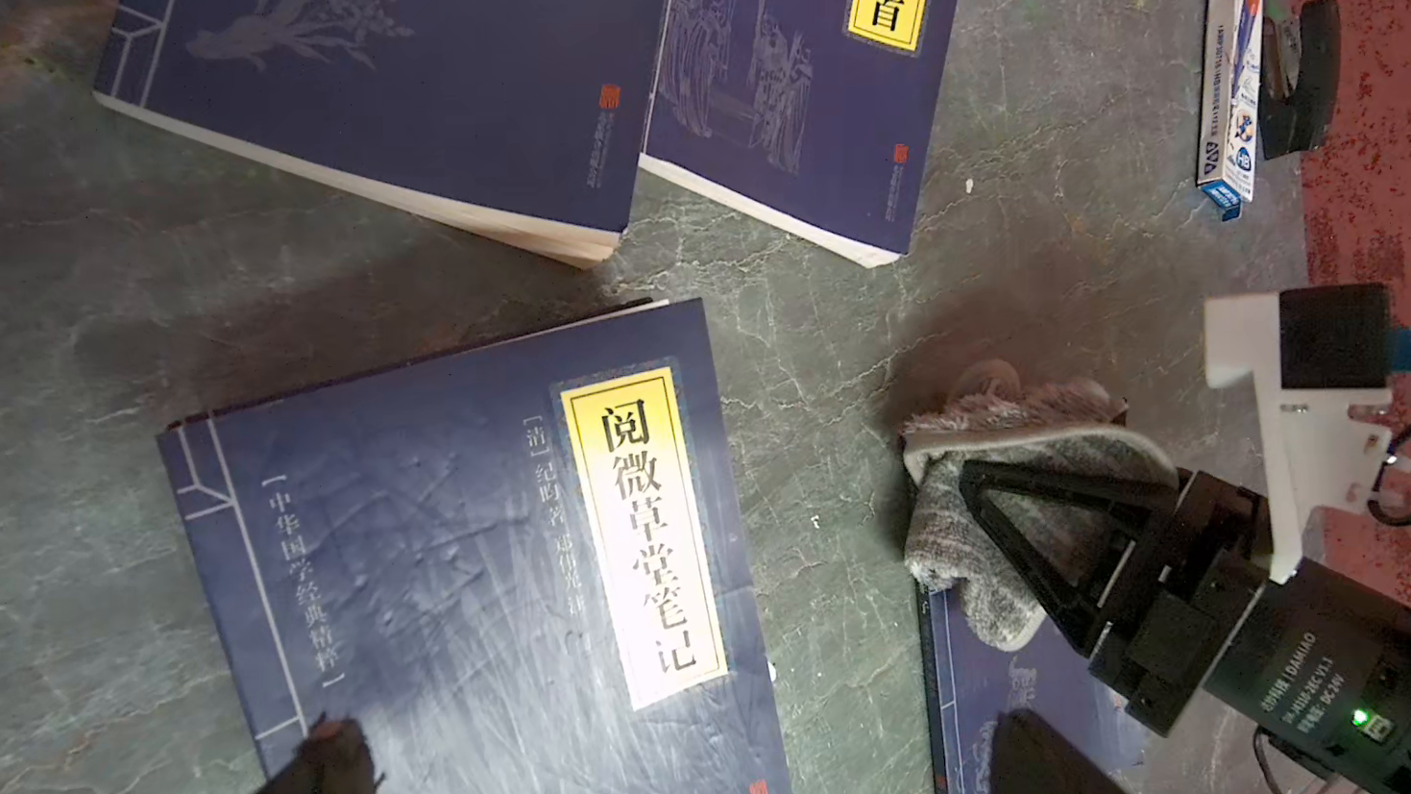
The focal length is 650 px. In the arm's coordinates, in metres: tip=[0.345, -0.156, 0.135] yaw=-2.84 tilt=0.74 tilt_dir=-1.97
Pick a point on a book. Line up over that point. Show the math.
Book: at (470, 555)
Where the gripper would land: (514, 606)
Gap right in the image ≈ -0.012 m
Gap up in the image ≈ 0.013 m
Image right, in the arm's axes = (cos(yaw), sin(yaw)) = (cos(-2.84), sin(-2.84)) = (-0.955, -0.297)
Image up, in the arm's axes = (-sin(yaw), cos(yaw)) = (0.297, -0.955)
Move = gap right * image right + gap up * image up = -0.012 * (-0.955, -0.297) + 0.013 * (0.297, -0.955) = (0.015, -0.009) m
Target = tip + move = (0.345, -0.156) + (0.015, -0.009) = (0.360, -0.165) m
Distance to move = sqrt(0.015^2 + (-0.009)^2) = 0.017 m
Lined up before moving (within 0.02 m)? 0.017 < 0.02, so yes
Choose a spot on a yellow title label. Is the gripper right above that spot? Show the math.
Yellow title label: at (623, 414)
Where the gripper would land: (514, 606)
Gap right in the image ≈ 0.026 m
Gap up in the image ≈ 0.046 m
Image right, in the arm's axes = (cos(yaw), sin(yaw)) = (cos(-2.84), sin(-2.84)) = (-0.955, -0.297)
Image up, in the arm's axes = (-sin(yaw), cos(yaw)) = (0.297, -0.955)
Move = gap right * image right + gap up * image up = 0.026 * (-0.955, -0.297) + 0.046 * (0.297, -0.955) = (-0.011, -0.052) m
Target = tip + move = (0.345, -0.156) + (-0.011, -0.052) = (0.334, -0.208) m
Distance to move = sqrt((-0.011)^2 + (-0.052)^2) = 0.053 m
Lined up (within 0.02 m)? 0.053 >= 0.02, so no
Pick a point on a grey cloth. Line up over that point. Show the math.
Grey cloth: at (1052, 430)
Where the gripper would land: (514, 606)
Gap right in the image ≈ 0.207 m
Gap up in the image ≈ 0.042 m
Image right, in the arm's axes = (cos(yaw), sin(yaw)) = (cos(-2.84), sin(-2.84)) = (-0.955, -0.297)
Image up, in the arm's axes = (-sin(yaw), cos(yaw)) = (0.297, -0.955)
Move = gap right * image right + gap up * image up = 0.207 * (-0.955, -0.297) + 0.042 * (0.297, -0.955) = (-0.185, -0.102) m
Target = tip + move = (0.345, -0.156) + (-0.185, -0.102) = (0.160, -0.258) m
Distance to move = sqrt((-0.185)^2 + (-0.102)^2) = 0.211 m
Lined up before moving (within 0.02 m)? 0.211 >= 0.02, so no
